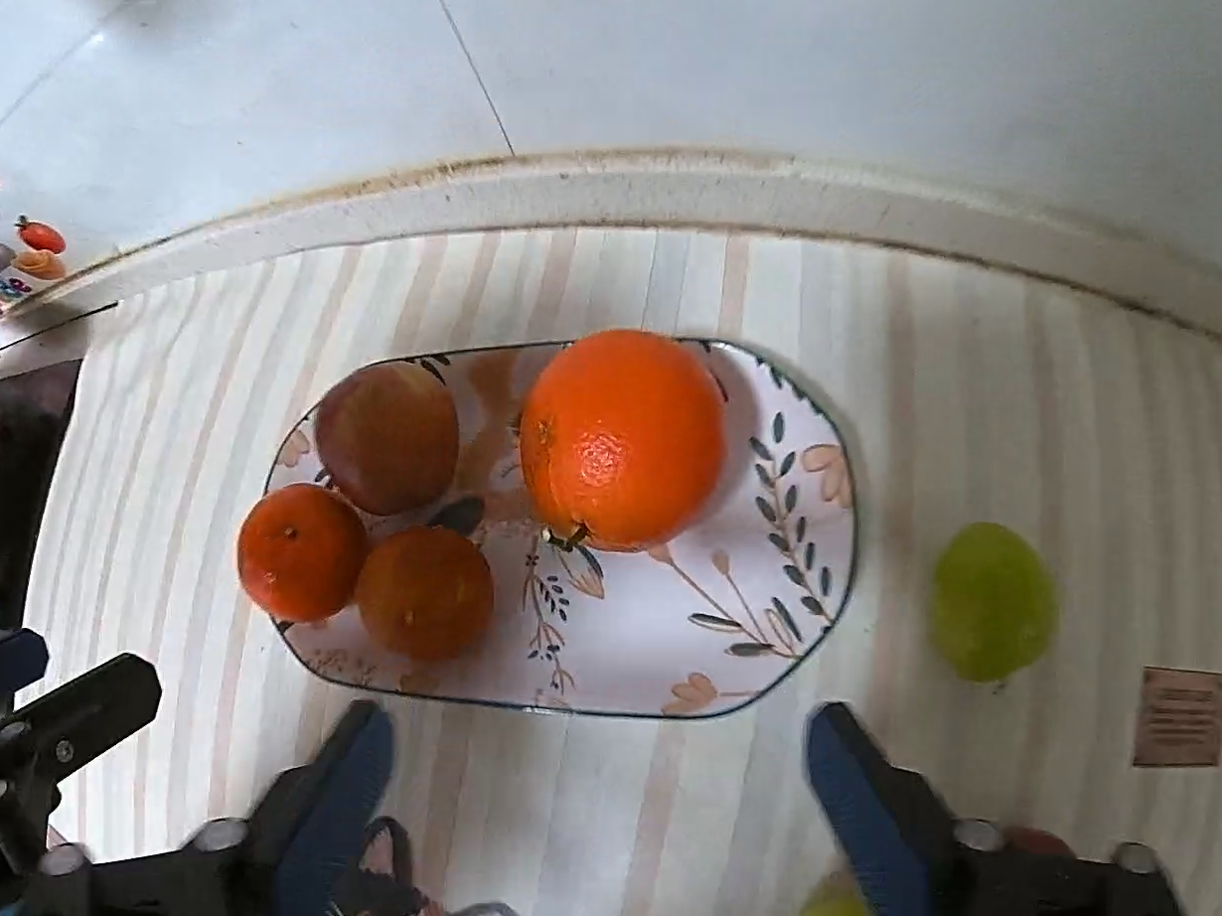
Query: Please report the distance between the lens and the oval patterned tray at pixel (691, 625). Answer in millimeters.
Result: It's roughly 245 mm from the lens.
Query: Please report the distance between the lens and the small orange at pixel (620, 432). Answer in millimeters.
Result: It's roughly 197 mm from the lens.
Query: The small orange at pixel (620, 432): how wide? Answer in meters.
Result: 0.071 m
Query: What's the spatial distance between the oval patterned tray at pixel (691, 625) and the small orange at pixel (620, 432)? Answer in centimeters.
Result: Around 8.9 cm, point to point.
